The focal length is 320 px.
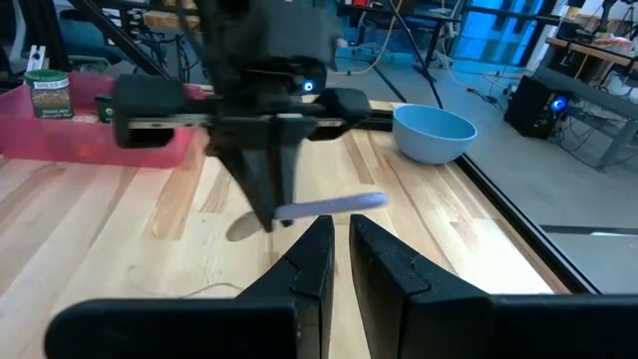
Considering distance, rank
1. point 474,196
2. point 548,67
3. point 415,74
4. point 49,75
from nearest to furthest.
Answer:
point 49,75
point 474,196
point 548,67
point 415,74

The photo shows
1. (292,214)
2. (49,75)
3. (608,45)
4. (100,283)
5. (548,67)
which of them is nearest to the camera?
(292,214)

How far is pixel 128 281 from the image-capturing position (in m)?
0.311

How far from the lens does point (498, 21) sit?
14.547 feet

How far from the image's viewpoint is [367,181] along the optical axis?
0.517 meters

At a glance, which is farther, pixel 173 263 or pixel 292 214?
pixel 173 263

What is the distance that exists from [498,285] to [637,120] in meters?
3.125

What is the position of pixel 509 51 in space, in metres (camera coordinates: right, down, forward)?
(2.741, -1.805, 4.565)

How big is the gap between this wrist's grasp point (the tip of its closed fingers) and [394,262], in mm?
35

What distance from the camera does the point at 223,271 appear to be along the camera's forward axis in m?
0.336

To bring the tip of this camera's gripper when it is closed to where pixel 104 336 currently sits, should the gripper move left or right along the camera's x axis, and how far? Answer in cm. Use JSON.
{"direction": "left", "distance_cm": 3.5}

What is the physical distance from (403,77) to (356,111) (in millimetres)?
4212

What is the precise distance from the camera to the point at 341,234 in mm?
406

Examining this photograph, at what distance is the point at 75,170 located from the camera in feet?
1.453

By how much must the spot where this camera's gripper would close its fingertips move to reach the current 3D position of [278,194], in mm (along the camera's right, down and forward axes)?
(-37, -7, 119)

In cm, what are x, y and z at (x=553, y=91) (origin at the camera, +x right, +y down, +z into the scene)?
(210.1, -77.5, 284.9)

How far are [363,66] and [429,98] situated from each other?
1.141 metres

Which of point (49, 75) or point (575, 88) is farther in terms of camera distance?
point (575, 88)

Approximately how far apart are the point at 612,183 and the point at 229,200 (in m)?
3.230

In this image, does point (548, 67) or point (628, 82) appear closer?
point (628, 82)

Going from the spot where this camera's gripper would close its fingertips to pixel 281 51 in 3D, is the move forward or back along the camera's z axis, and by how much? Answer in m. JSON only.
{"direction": "forward", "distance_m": 0.078}

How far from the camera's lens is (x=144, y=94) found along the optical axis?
177 mm

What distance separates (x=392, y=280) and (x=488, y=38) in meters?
5.484

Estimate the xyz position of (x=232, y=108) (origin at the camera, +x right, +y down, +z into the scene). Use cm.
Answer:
(-5.5, -4.6, 21.3)

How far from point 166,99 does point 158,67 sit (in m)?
0.468

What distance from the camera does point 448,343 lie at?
5.1cm

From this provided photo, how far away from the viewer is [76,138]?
43.5 centimetres
